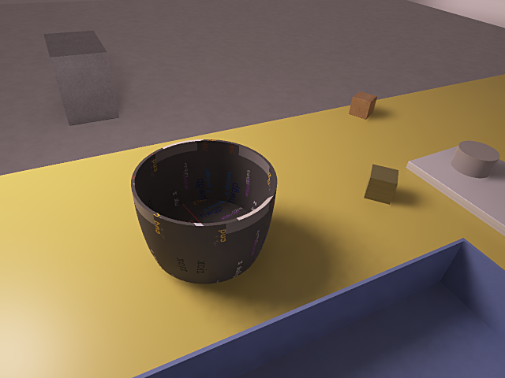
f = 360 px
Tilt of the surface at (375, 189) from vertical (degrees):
0
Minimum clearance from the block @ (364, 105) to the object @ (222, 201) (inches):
9.7
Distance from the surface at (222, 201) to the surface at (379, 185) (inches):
5.7
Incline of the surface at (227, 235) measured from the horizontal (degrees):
89
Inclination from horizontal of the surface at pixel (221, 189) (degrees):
81
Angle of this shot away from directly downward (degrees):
52
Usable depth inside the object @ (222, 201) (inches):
2.3
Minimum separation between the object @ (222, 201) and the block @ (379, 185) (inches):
4.3
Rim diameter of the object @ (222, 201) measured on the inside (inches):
3.8
